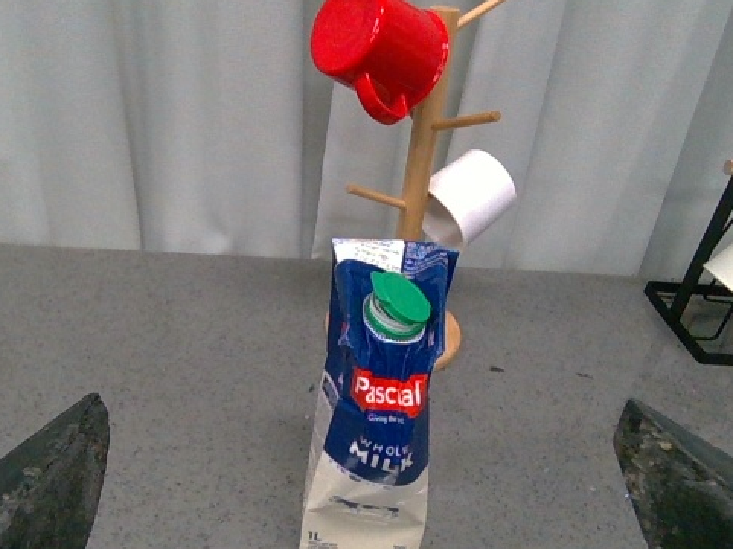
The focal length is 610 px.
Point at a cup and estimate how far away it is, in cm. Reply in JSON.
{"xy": [378, 44], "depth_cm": 38.4}
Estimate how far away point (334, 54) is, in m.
0.402
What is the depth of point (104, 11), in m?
0.577
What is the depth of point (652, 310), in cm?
66.4
